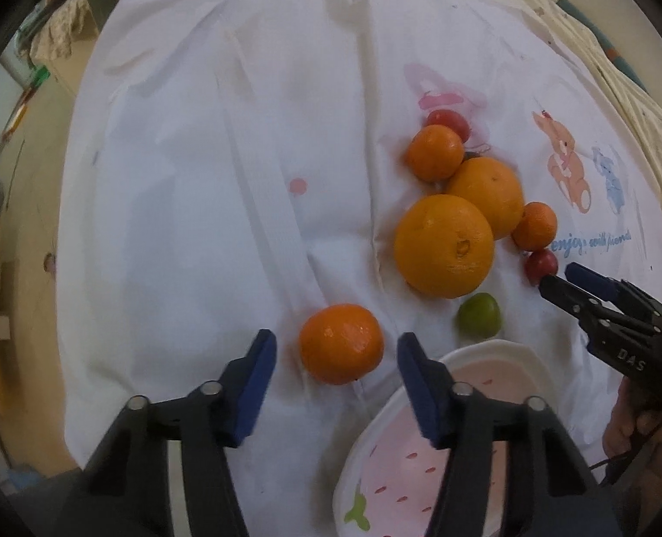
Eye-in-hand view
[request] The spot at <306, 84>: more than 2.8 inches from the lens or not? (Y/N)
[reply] Y
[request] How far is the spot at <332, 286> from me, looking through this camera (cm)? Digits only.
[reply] 15.1
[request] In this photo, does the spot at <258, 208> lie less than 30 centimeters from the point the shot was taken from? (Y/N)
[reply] Y
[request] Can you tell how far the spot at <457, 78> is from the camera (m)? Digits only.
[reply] 0.203
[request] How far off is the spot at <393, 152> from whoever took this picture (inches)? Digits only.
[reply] 6.8
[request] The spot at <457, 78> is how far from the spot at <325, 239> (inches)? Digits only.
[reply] 9.1
